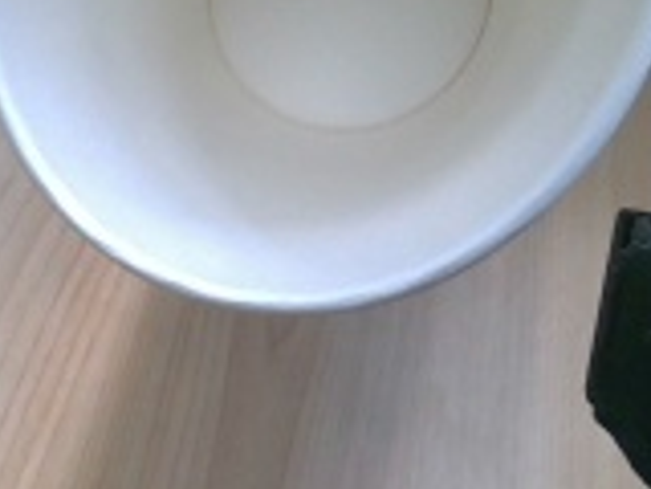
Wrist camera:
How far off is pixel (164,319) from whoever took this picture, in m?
0.239
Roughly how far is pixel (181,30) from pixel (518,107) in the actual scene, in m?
0.051
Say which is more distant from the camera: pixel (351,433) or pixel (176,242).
pixel (351,433)
